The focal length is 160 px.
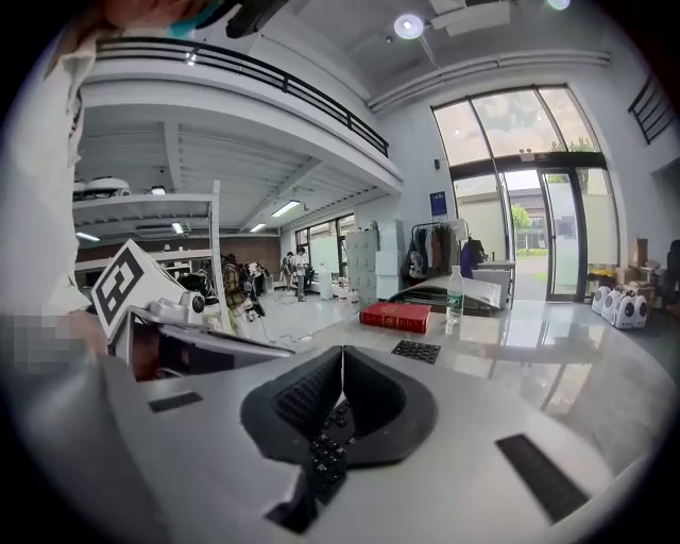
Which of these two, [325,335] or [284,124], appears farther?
[284,124]

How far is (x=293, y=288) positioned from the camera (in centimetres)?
582.8

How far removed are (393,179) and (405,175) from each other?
0.407 meters

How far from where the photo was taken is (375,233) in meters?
3.377

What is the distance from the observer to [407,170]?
3.095m

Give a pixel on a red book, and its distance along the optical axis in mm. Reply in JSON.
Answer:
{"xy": [395, 317], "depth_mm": 584}

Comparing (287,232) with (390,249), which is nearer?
(390,249)

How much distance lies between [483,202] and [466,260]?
1.409 metres

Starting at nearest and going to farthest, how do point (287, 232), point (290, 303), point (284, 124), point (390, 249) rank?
1. point (284, 124)
2. point (390, 249)
3. point (290, 303)
4. point (287, 232)

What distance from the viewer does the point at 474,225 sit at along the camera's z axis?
259.6cm

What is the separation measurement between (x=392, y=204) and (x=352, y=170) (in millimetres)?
1499

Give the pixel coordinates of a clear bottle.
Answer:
(454, 296)

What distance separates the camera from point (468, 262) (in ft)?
7.266

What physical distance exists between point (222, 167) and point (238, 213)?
2.402 m

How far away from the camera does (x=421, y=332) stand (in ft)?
1.721

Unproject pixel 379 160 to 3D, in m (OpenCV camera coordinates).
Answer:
(0.668, -1.905, 2.499)

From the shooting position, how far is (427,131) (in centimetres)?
263.5

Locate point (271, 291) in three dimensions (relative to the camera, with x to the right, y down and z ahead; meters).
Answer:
(-2.758, 0.910, 5.935)

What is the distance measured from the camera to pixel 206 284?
1127 mm
